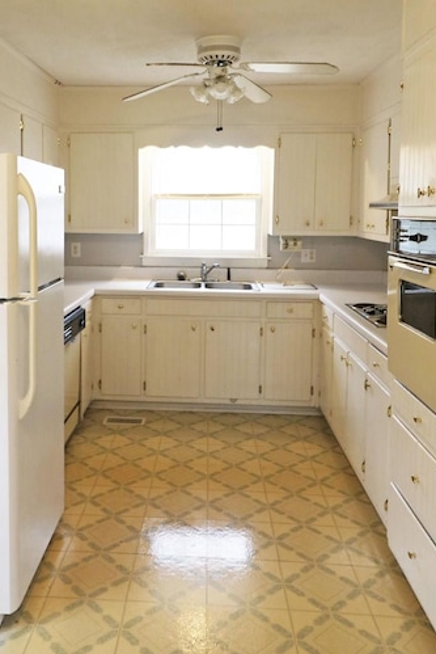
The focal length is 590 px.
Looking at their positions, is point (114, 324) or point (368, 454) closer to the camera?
point (368, 454)

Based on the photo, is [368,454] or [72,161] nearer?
[368,454]

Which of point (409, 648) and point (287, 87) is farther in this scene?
point (287, 87)

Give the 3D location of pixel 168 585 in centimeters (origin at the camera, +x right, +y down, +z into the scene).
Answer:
(-22, 103, 254)

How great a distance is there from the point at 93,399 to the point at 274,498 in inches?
68.7

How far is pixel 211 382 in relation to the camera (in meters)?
4.41

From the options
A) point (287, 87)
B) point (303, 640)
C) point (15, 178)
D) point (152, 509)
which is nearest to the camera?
point (15, 178)

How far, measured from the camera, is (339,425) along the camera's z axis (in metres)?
3.82

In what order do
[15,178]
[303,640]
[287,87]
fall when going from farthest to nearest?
1. [287,87]
2. [303,640]
3. [15,178]

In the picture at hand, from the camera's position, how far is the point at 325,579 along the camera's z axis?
8.62 ft

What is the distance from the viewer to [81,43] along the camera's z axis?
10.3 ft

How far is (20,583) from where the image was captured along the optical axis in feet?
7.25

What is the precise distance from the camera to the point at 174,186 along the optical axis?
4.76 metres

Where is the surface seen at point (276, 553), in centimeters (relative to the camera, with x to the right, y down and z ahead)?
(24, 98, 280)

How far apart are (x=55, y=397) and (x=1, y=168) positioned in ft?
3.59

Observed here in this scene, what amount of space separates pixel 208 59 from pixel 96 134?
158cm

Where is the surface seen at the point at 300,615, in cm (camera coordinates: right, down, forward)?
(29, 106, 241)

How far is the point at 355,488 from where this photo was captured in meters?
3.43

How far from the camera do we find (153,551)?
276 centimetres

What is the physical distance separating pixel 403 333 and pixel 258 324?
201 centimetres

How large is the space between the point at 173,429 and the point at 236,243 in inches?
63.5

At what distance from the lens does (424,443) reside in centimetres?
225

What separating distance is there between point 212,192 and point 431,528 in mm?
3217
